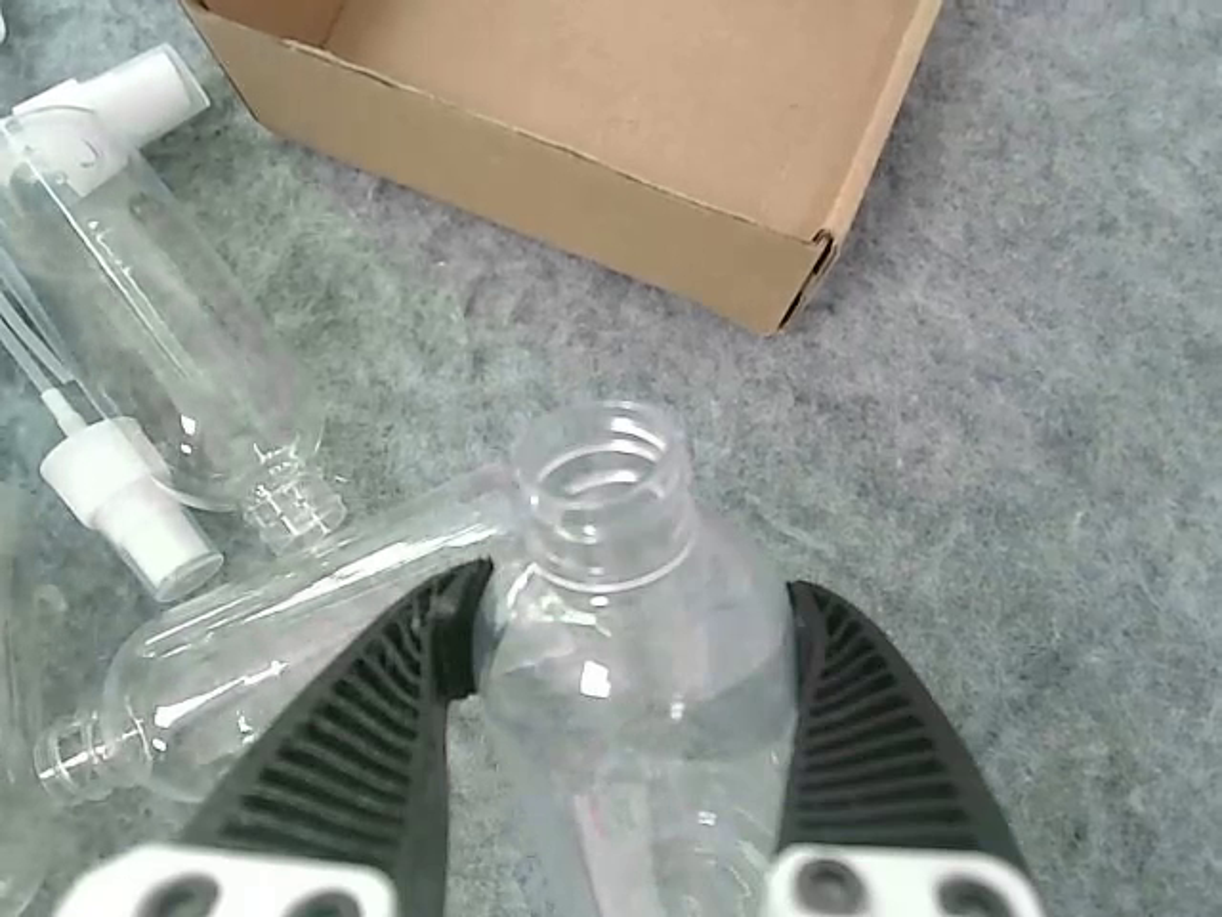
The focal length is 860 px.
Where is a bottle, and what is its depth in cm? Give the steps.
Location: (634, 650)
Edges: (478, 660), (793, 660)
Apparent size = 793 - 478 = 315 px
True size: about 4.3 cm
Depth = focal length * true size / apparent size = 860 * 4.3 / 315 = 11.7 cm
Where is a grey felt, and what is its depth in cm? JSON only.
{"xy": [978, 444], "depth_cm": 22.3}
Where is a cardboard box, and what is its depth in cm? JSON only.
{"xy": [690, 144], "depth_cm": 23.8}
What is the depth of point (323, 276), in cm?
23.3
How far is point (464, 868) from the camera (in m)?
0.206
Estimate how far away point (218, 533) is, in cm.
21.9
